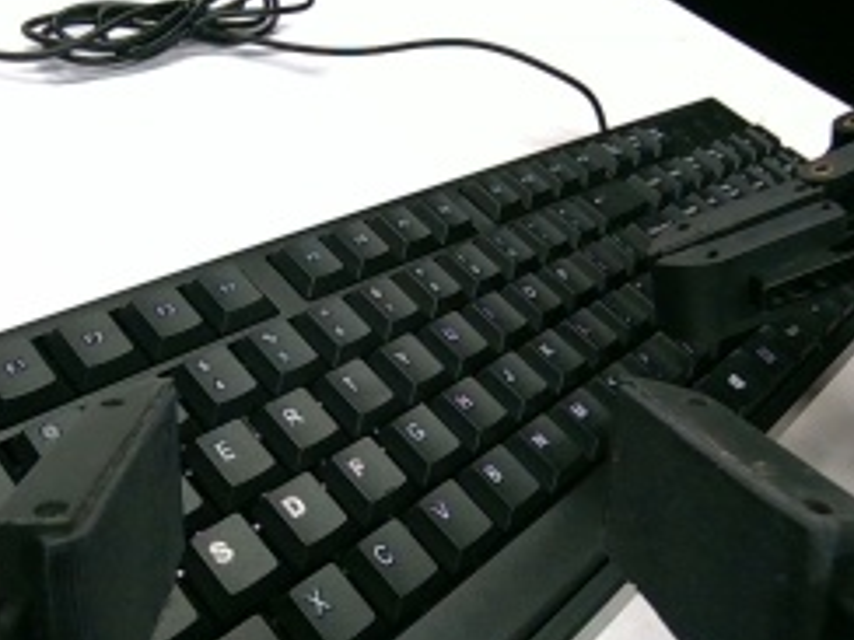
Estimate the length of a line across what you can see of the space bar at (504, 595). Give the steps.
Physical size ≈ 1.5 cm
Edges: (481, 569), (531, 626)
Size in pixels = √((531 − 481)² + (626 − 569)²) = 76 px
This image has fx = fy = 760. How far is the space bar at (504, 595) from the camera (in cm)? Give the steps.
Distance = focal length × physical size ÷ size in pixels = 760 × 1.5 ÷ 76 = 15.0 cm
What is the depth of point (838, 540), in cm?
6.7
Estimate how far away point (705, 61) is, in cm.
48.1
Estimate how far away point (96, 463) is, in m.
0.08
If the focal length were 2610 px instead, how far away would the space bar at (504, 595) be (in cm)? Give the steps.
Distance = focal length × physical size ÷ size in pixels = 2610 × 1.5 ÷ 76 = 51.5 cm
